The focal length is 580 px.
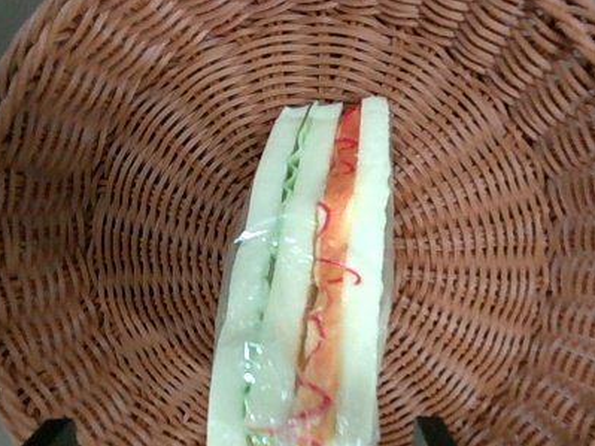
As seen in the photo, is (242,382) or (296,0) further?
(296,0)

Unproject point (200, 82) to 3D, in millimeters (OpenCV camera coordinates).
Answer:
(-43, -63, 263)

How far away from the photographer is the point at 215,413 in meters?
0.168

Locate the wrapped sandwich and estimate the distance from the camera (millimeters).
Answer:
[309, 294], 185 millimeters

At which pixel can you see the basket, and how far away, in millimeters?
(106,218), 278 millimeters

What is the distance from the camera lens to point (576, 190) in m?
0.238

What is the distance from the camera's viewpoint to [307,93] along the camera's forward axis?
0.842ft

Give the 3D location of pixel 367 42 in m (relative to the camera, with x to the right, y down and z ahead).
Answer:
(0.031, -0.079, 0.254)

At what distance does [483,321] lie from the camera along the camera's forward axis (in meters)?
0.258

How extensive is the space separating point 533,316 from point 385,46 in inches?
5.46

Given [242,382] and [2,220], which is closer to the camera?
[242,382]

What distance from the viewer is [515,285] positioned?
255mm

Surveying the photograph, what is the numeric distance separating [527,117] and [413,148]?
0.049 m

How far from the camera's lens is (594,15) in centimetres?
20.3

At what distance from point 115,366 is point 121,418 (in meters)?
0.025

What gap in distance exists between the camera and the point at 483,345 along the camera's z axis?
0.260 metres

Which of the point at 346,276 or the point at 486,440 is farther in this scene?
the point at 486,440

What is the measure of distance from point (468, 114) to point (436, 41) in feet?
0.113

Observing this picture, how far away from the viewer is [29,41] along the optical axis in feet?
0.754
